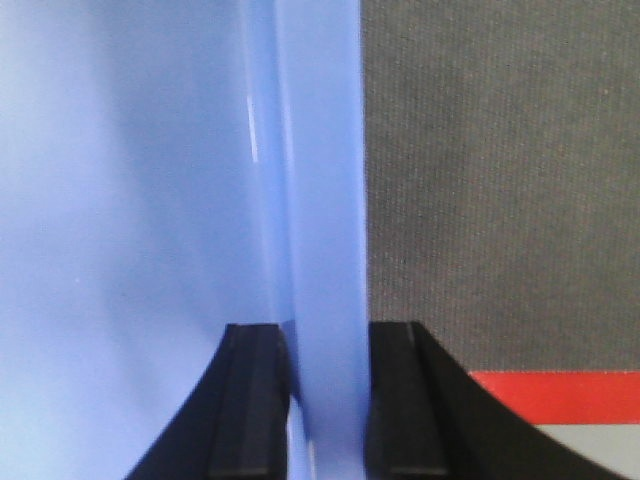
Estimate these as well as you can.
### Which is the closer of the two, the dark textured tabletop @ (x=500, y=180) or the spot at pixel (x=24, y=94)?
That's the spot at pixel (x=24, y=94).

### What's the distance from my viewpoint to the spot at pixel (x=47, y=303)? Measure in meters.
About 0.147 m from the camera.

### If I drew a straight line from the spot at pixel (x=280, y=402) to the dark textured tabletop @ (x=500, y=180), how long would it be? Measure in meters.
Best guess: 0.162 m.

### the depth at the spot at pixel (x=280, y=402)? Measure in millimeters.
86 mm or so.

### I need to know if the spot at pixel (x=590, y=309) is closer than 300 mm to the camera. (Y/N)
Y

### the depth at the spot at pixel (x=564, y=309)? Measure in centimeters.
The camera is 22.4 cm from the spot at pixel (x=564, y=309).

